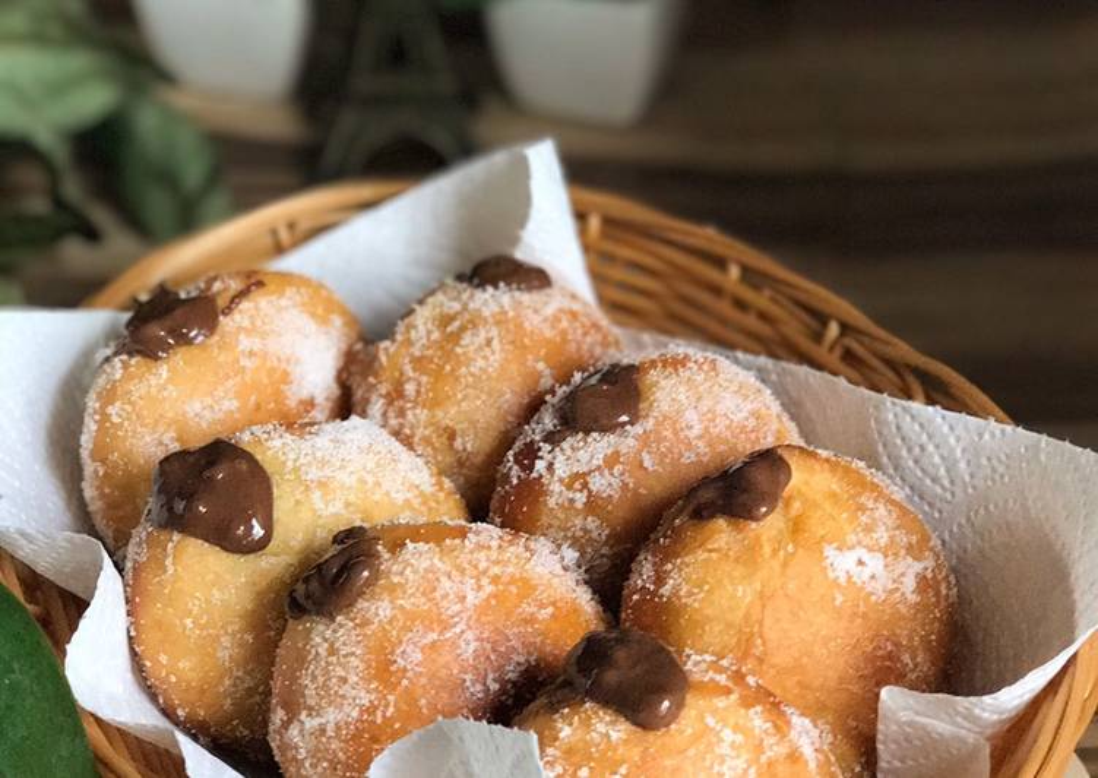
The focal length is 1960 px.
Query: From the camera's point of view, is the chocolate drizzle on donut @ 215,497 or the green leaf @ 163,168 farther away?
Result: green leaf
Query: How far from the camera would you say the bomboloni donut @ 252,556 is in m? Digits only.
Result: 0.41
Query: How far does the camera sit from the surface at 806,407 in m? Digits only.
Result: 0.47
